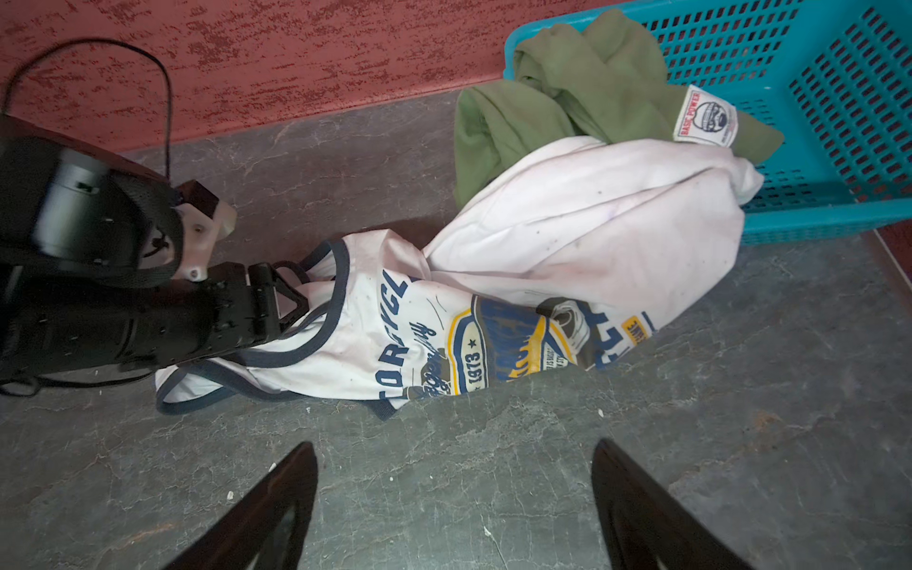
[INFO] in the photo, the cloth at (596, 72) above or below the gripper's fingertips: above
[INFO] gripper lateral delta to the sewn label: right: 233mm
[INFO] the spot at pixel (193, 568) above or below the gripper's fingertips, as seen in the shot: below
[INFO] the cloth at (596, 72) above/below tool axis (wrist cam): up: 113mm
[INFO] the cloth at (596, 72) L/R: right
